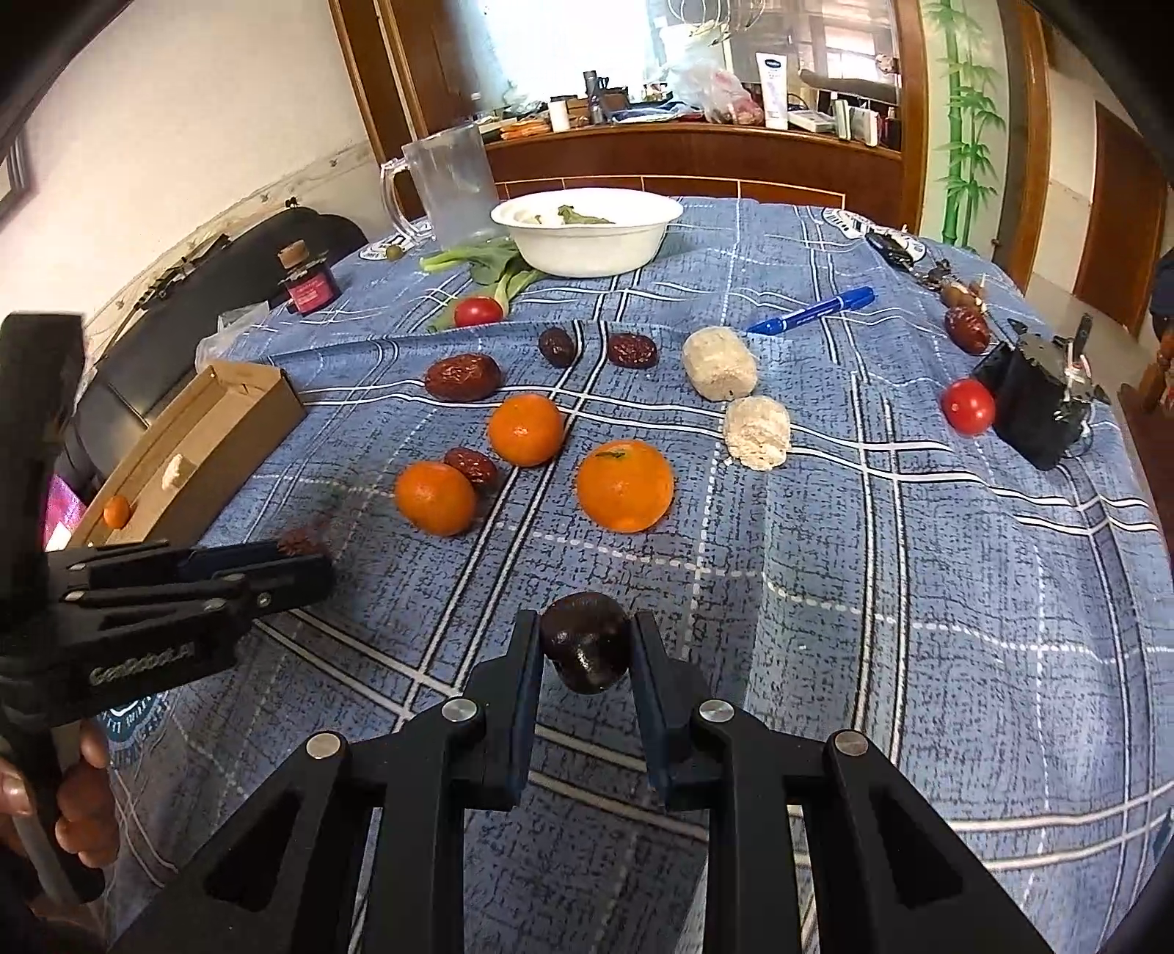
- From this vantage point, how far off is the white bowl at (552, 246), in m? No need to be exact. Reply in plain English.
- From where the picture was taken, the white bowl at (552, 246) is about 0.29 meters away.
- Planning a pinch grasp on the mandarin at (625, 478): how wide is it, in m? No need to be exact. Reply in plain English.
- The span of the mandarin at (625, 478) from edge to edge is 0.04 meters.
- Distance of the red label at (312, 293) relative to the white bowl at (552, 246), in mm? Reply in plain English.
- As the crow flies, the white bowl at (552, 246) to the red label at (312, 293) is 322 millimeters.
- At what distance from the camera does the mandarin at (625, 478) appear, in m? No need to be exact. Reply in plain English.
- Along the camera's viewing axis, the mandarin at (625, 478) is 0.16 meters out.
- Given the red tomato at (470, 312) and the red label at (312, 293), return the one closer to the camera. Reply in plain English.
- Between the red tomato at (470, 312) and the red label at (312, 293), the lens is nearest to the red tomato.
